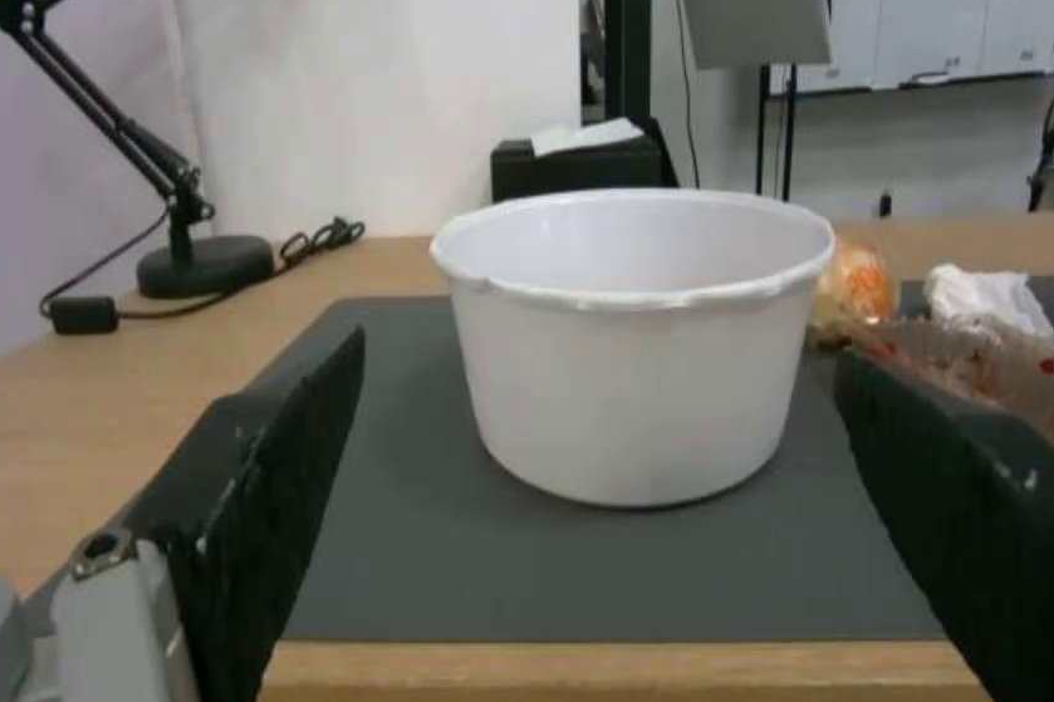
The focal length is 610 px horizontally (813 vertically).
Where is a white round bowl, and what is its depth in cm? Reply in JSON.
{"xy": [632, 320], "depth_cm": 26.0}
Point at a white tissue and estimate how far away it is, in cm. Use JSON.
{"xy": [954, 293], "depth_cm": 46.1}
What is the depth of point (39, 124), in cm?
80.0
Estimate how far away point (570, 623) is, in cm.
25.9
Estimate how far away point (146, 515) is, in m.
0.083
